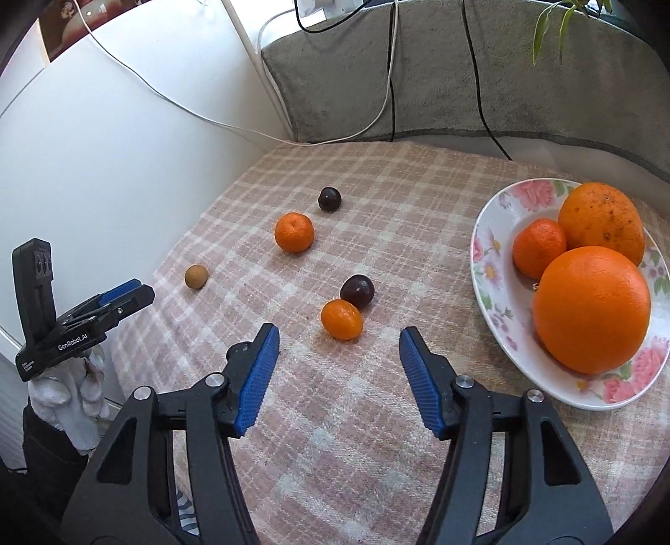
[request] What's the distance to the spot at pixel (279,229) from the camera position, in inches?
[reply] 9.1 in
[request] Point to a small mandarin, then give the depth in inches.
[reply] (341,320), 6.2 in
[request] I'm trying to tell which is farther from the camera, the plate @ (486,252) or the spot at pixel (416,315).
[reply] the spot at pixel (416,315)
